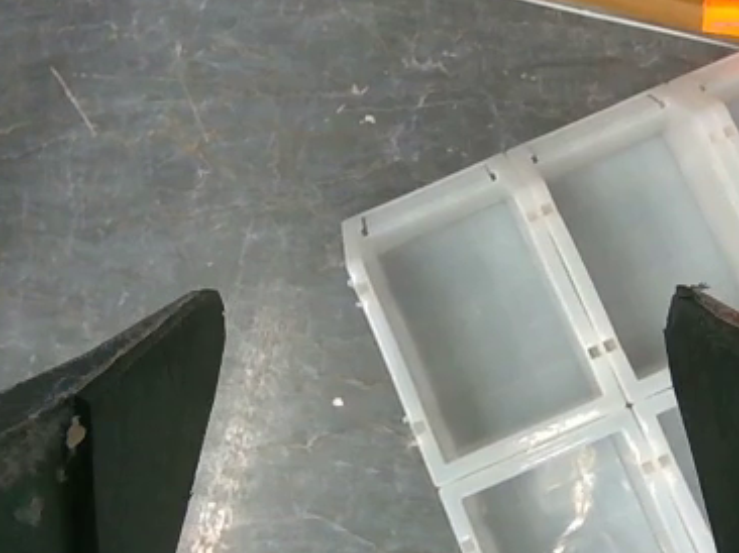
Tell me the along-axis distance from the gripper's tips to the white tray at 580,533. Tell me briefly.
Estimated 8.1 centimetres.
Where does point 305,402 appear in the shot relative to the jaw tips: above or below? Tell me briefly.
In the shot, point 305,402 is below the jaw tips.
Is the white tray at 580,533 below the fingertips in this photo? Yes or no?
Yes.
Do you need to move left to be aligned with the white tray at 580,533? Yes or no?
No
